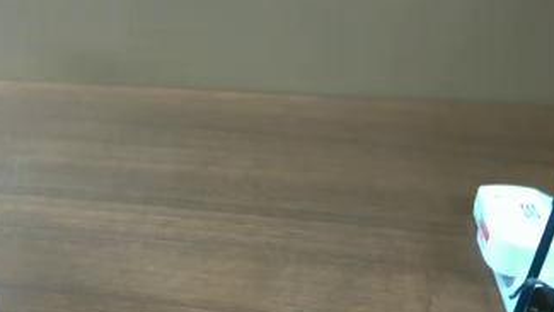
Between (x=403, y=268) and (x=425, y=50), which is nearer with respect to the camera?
(x=403, y=268)

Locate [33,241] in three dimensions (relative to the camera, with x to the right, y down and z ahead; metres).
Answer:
(-0.178, 0.062, 0.402)

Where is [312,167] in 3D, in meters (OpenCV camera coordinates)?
(0.031, 0.010, 0.497)

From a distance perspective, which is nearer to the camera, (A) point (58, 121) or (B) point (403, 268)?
(B) point (403, 268)

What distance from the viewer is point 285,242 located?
407mm

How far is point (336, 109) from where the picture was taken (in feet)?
1.971

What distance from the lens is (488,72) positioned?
61.4 centimetres

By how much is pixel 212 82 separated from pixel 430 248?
0.338 metres

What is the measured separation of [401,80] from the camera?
0.626m

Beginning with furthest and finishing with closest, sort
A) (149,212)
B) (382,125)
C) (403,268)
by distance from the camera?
(382,125) > (149,212) > (403,268)

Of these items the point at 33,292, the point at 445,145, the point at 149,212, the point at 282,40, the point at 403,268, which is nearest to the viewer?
the point at 33,292

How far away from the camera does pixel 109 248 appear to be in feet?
1.300

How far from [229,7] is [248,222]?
275mm

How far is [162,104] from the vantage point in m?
0.607

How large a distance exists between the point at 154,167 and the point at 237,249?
13.5cm

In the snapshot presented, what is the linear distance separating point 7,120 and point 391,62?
0.418m

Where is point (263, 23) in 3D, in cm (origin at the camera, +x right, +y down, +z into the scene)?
(-1.5, -14.7, 60.3)

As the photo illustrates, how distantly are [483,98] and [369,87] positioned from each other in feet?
0.422

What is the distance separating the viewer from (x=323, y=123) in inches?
22.50

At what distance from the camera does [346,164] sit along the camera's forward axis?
504mm

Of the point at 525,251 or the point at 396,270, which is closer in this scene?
the point at 525,251

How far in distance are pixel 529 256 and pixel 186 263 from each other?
21.6 cm

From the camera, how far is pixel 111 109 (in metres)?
0.591
